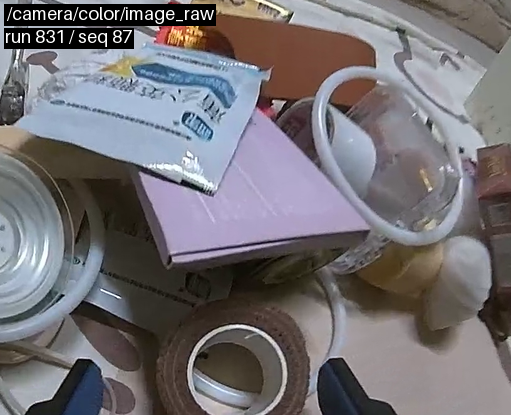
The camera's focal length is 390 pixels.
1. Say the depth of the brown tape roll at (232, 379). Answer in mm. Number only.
124
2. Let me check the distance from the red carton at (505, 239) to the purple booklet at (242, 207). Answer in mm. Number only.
140
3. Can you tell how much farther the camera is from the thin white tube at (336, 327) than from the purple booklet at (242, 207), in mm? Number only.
49
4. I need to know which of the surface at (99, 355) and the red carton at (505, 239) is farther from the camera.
red carton at (505, 239)
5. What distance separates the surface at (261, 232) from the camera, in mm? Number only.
96
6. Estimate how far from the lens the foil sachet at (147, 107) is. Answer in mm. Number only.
117
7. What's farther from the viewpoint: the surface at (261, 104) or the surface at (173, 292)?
surface at (261, 104)
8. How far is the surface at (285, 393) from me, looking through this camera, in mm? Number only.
112
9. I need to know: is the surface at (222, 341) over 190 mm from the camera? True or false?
False
